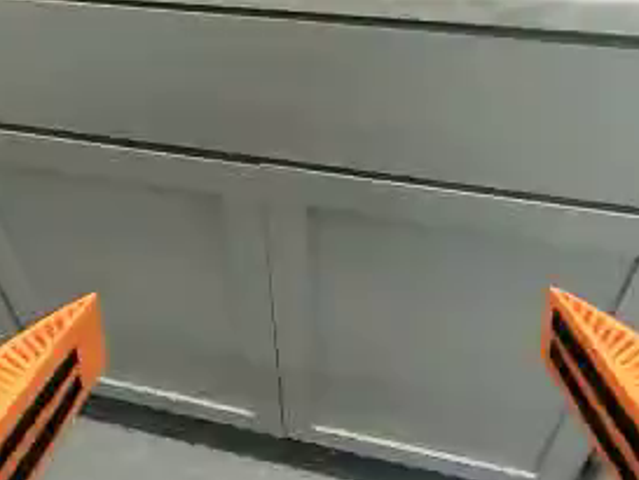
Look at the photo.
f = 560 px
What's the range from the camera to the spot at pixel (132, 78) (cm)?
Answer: Around 55.7cm.
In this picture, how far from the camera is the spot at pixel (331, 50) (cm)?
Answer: Around 48.8cm.
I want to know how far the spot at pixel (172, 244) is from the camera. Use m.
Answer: Around 0.716m.
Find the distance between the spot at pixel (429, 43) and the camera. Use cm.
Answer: Around 46.3cm.
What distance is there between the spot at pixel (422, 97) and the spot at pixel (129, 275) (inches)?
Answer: Around 19.3in.
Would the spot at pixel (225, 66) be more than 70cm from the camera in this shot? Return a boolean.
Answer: False
